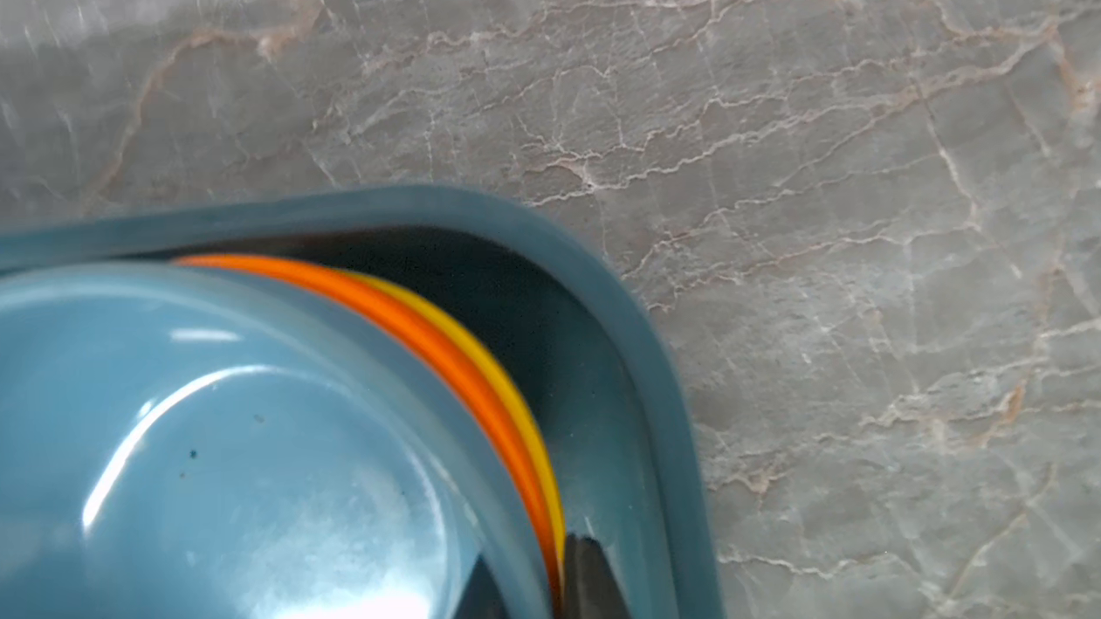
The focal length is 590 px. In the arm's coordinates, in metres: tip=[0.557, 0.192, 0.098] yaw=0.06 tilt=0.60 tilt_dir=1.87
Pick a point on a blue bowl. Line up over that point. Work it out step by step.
Blue bowl: pixel (81, 484)
Spot straight below the gripper: (574, 446)
Offset right in the image ≈ -0.083 m
Offset up in the image ≈ 0.009 m (measured in the arm's xy plane; from this camera angle, the point appears below the landing spot)
Image right, in the arm's axes = (cos(yaw), sin(yaw)) = (cos(0.06), sin(0.06)) = (0.998, 0.060)
Image up, in the arm's axes = (-sin(yaw), cos(yaw)) = (-0.060, 0.998)
Move = offset right × image right + offset up × image up = -0.083 × (0.998, 0.060) + 0.009 × (-0.060, 0.998) = (-0.083, 0.004) m
Goal = tip + move = (0.557, 0.192) + (-0.083, 0.004) = (0.474, 0.196) m
Distance to move = √((-0.083)² + 0.004²) = 0.083 m
Lined up before the move (within 0.02 m)? 0.083 ≥ 0.02, so no
